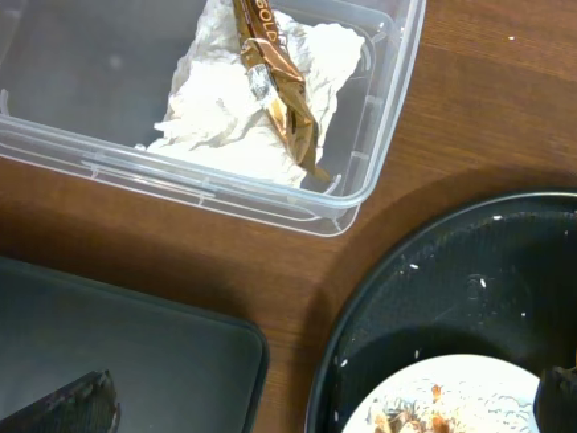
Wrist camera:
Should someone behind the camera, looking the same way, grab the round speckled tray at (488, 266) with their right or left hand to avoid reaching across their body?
right
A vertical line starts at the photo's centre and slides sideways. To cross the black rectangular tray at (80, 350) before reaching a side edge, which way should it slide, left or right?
left
